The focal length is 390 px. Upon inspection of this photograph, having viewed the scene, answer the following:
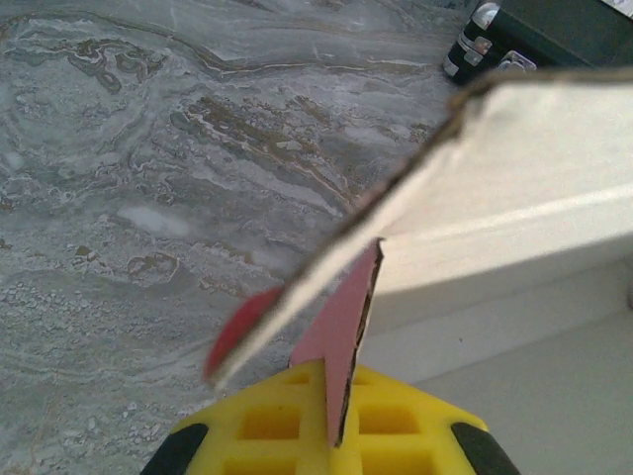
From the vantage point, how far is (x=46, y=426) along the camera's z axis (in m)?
0.136

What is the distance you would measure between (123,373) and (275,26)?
0.278 meters

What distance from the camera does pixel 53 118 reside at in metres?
0.202

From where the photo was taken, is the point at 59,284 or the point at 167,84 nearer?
the point at 59,284

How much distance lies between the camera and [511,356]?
18.7 centimetres

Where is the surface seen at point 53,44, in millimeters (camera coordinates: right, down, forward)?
(-159, -115, 228)

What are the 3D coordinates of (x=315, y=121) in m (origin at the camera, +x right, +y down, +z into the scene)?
(-0.004, -0.080, 0.266)

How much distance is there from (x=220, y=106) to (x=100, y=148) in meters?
0.077

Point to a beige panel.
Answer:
(514,178)

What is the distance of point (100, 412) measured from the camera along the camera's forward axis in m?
0.143

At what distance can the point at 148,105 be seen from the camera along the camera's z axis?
0.227 metres

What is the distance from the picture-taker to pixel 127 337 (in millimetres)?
159

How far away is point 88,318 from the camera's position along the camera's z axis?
159 mm

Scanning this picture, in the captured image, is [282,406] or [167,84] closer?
[282,406]

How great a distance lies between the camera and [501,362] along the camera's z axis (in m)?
0.185

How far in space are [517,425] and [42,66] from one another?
0.308 meters

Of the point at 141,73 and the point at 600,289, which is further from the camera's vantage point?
the point at 141,73

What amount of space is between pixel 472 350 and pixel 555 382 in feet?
0.136
